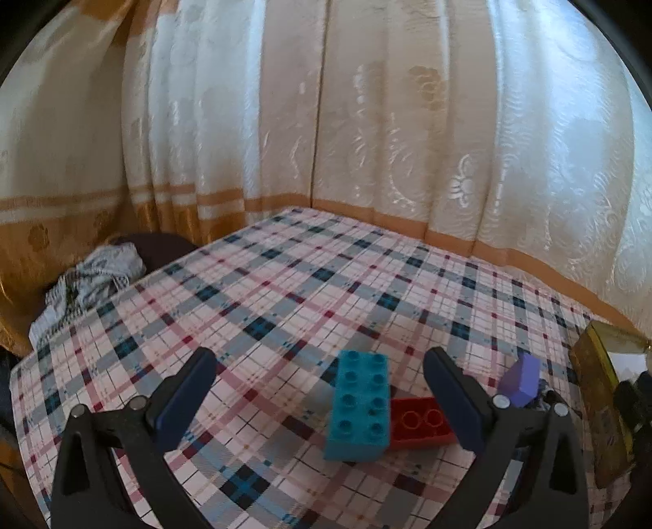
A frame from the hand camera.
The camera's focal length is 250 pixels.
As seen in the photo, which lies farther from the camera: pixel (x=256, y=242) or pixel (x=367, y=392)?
When pixel (x=256, y=242) and pixel (x=367, y=392) are compared by camera distance, the farther is pixel (x=256, y=242).
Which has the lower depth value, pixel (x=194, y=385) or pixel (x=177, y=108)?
In the comparison between pixel (x=194, y=385) and pixel (x=177, y=108), the closer to the camera is pixel (x=194, y=385).
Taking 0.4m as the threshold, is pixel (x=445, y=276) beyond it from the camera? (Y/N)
N
